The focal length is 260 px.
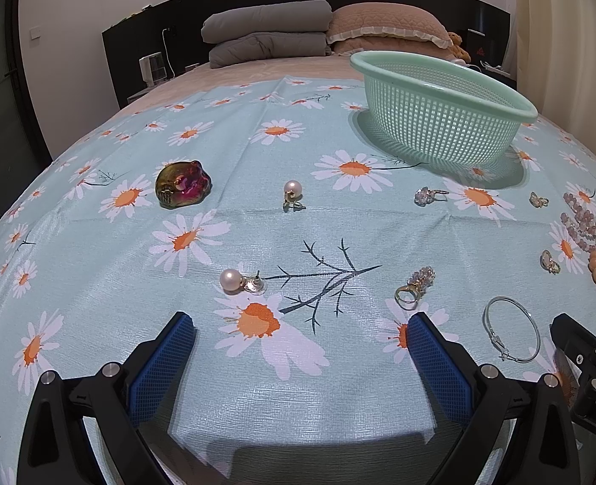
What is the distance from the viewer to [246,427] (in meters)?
0.08

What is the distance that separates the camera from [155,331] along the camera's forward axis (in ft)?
0.37

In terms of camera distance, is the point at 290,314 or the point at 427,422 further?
the point at 290,314

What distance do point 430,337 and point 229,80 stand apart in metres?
0.77

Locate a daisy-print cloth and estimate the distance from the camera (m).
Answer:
(257, 144), 0.234 m

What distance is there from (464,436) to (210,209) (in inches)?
7.12

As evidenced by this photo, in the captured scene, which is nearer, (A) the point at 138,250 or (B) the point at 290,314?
(B) the point at 290,314

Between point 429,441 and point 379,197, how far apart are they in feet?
0.48

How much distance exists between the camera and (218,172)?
0.21 meters

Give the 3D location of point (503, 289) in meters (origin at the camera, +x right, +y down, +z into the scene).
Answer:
(0.119, 0.027, 0.115)

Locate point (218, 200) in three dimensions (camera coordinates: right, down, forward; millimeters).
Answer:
(-57, -30, 181)

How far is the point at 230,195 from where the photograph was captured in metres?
0.18

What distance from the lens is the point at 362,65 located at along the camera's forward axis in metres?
0.19

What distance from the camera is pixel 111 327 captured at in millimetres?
112

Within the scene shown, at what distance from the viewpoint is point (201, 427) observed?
81 mm

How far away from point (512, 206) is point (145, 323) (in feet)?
0.89

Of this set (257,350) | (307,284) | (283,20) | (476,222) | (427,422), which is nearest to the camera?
(427,422)

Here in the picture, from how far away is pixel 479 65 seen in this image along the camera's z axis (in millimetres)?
1073
